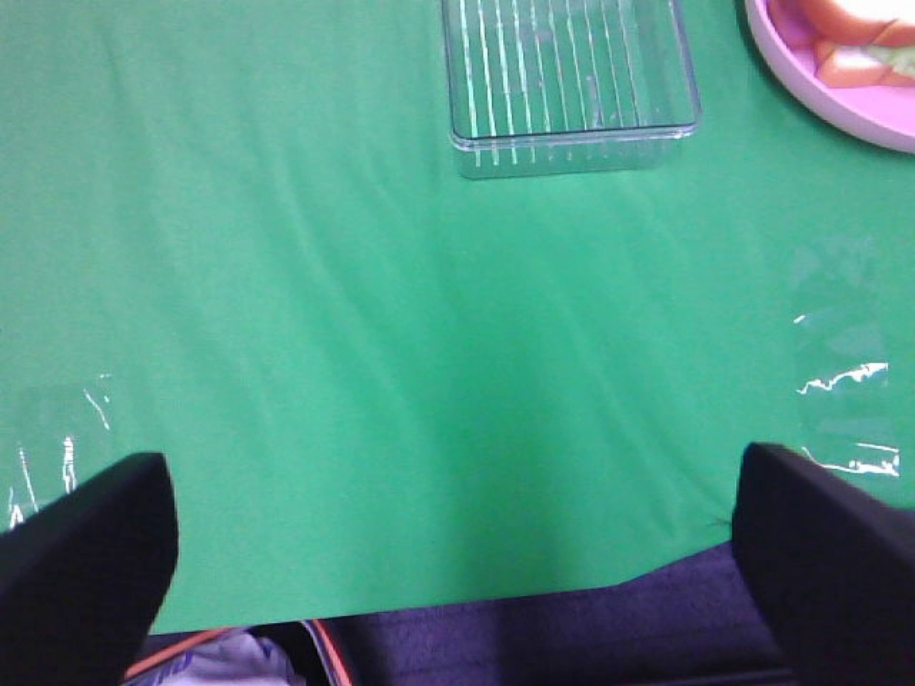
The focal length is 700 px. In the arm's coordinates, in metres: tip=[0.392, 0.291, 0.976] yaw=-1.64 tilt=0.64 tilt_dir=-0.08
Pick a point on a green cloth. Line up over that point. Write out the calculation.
Green cloth: at (421, 385)
Where the gripper would land: (438, 509)
Offset right in the image: about -0.010 m
Offset up in the image: about 0.063 m
Image right, in the arm's axes = (cos(yaw), sin(yaw)) = (cos(-1.64), sin(-1.64)) = (-0.069, -0.998)
Image up, in the arm's axes = (-sin(yaw), cos(yaw)) = (0.998, -0.069)
Move = offset right * image right + offset up * image up = -0.010 * (-0.069, -0.998) + 0.063 * (0.998, -0.069) = (0.064, 0.006) m
Target = tip + move = (0.392, 0.291) + (0.064, 0.006) = (0.456, 0.297) m
Length of the move = sqrt(0.064^2 + 0.006^2) = 0.064 m
Lined up to begin with (within 0.02 m)? 0.064 >= 0.02, so no
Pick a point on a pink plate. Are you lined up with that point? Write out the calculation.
Pink plate: at (878, 113)
Where the gripper would land: (438, 509)
Offset right in the image: about 0.256 m
Offset up in the image: about 0.229 m
Image right, in the arm's axes = (cos(yaw), sin(yaw)) = (cos(-1.64), sin(-1.64)) = (-0.069, -0.998)
Image up, in the arm's axes = (-sin(yaw), cos(yaw)) = (0.998, -0.069)
Move = offset right * image right + offset up * image up = 0.256 * (-0.069, -0.998) + 0.229 * (0.998, -0.069) = (0.211, -0.271) m
Target = tip + move = (0.392, 0.291) + (0.211, -0.271) = (0.603, 0.020) m
Length of the move = sqrt(0.211^2 + (-0.271)^2) = 0.343 m
Lined up (within 0.02 m)? 0.343 >= 0.02, so no
